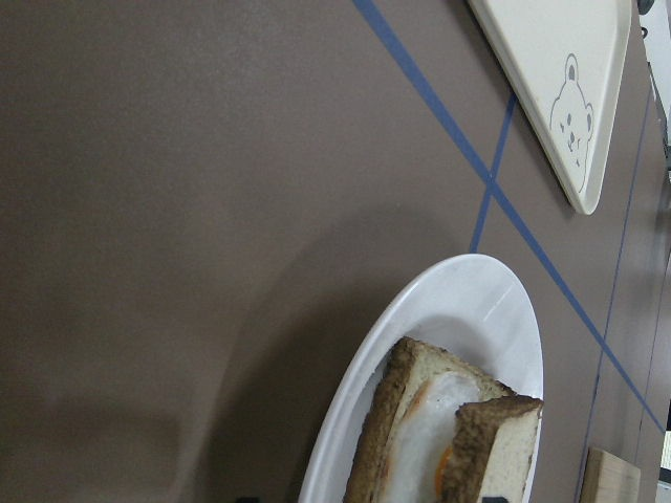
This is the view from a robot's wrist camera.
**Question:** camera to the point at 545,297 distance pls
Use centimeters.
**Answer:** 42 cm.

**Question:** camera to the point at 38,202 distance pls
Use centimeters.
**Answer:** 12 cm.

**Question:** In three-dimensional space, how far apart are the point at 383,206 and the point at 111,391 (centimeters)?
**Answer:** 14 cm.

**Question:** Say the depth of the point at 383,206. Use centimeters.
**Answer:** 23 cm.

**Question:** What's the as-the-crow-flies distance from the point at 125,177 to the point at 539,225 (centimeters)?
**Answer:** 34 cm.

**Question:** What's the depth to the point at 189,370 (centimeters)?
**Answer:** 16 cm.

